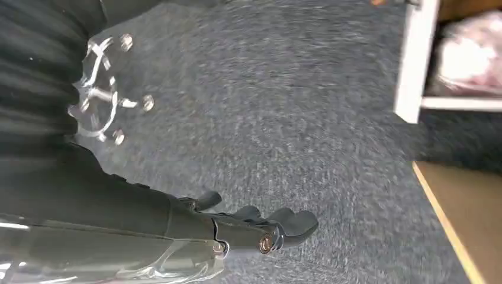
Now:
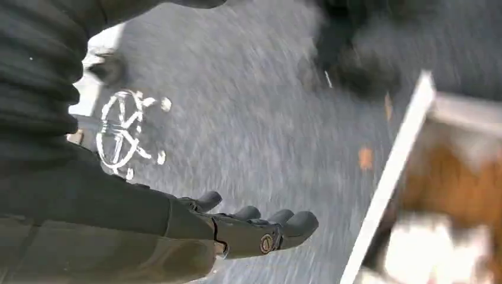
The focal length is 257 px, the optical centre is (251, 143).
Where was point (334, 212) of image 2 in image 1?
[361, 71]
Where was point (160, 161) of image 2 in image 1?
[148, 107]
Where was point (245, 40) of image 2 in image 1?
out of view
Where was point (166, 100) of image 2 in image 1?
[126, 38]
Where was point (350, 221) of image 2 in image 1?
[381, 72]
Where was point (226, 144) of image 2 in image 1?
[218, 55]
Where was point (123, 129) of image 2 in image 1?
[91, 88]
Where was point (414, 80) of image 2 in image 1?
out of view
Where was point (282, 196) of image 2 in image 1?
[301, 81]
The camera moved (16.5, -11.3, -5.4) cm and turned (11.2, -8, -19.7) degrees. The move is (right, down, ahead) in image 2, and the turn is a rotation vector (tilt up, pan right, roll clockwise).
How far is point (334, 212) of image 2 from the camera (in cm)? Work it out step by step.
In image 1: (361, 71)
Lens distortion: small
With the camera's turn undone = (361, 71) rotated by (-11.2, 8, 19.7) degrees = (414, 168)
Disparity in x = 414 − 334 = 80 px
Pixels from centre = 414 − 251 = 163 px
Depth = (focal length × move right − pixels from centre × move ahead) ÷ disparity = (257 × 16.5 − 163 × (-5.4)) ÷ 80 = (4240.5 − (-880.2)) ÷ 80 = 5120.7 ÷ 80 = 64.0 cm
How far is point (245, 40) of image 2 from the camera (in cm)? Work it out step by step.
In image 1: out of view, so can't triangulate
Depth ≈ 87.9 cm
